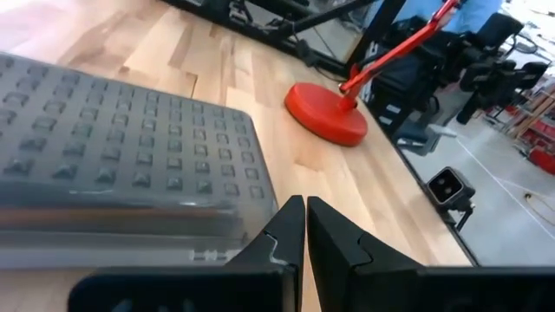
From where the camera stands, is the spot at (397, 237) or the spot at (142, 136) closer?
the spot at (142, 136)
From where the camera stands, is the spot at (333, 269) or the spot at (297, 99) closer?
the spot at (333, 269)
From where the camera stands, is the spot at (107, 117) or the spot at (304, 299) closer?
the spot at (107, 117)
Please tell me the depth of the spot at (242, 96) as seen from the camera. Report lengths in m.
~0.381 metres
